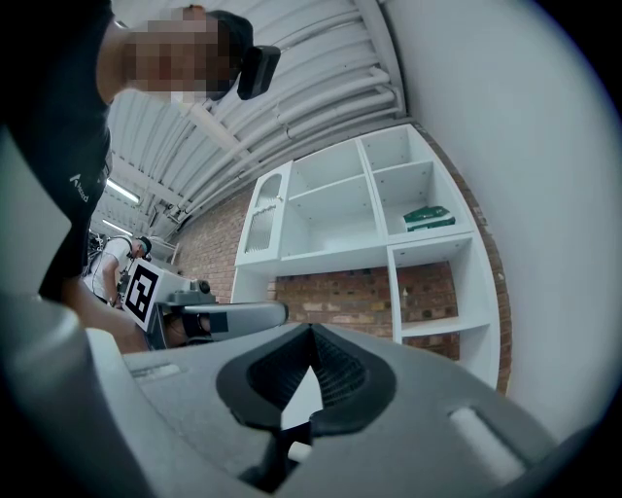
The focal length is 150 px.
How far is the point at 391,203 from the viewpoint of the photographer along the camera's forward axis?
2.332 ft

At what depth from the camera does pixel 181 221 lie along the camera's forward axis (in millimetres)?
2577

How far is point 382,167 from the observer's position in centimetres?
83.0

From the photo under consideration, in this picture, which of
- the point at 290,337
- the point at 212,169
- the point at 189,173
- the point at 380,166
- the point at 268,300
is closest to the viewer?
the point at 290,337

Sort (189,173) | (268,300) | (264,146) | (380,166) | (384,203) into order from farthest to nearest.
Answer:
(189,173) → (264,146) → (268,300) → (380,166) → (384,203)

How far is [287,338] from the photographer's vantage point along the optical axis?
8.2 centimetres

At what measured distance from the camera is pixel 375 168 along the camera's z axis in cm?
84.3

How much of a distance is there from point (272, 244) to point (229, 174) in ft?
5.266

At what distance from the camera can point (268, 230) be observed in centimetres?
71.3

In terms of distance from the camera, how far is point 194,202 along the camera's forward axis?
2.070 meters

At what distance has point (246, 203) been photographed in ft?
5.336

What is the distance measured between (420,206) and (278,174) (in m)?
0.847

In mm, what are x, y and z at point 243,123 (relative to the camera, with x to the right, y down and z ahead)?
(-851, -1549, 1401)

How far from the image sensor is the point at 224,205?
6.409 feet

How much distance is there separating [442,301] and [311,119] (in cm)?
163.1

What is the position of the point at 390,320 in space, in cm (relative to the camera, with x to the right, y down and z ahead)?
(36.5, 33.9, 60.0)

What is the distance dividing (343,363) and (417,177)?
0.751 meters

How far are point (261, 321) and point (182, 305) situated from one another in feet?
0.280

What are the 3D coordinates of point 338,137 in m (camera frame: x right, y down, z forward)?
(0.276, -1.149, 1.311)

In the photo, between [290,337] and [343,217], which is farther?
[343,217]

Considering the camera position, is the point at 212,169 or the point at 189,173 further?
the point at 189,173

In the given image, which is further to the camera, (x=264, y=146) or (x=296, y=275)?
(x=264, y=146)

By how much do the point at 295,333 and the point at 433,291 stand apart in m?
0.749
